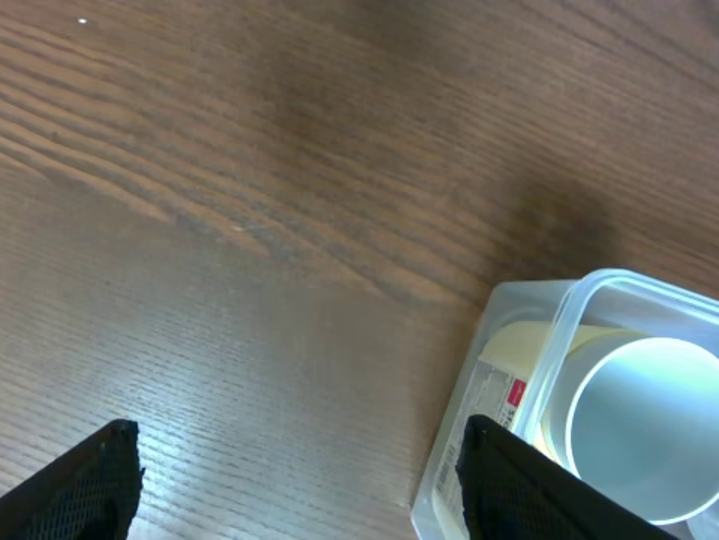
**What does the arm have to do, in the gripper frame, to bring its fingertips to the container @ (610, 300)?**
right by 5.8 inches, down by 1.4 inches, forward by 4.8 inches

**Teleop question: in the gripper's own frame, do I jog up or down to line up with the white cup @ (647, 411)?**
down

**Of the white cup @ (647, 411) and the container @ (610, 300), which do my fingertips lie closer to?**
the container

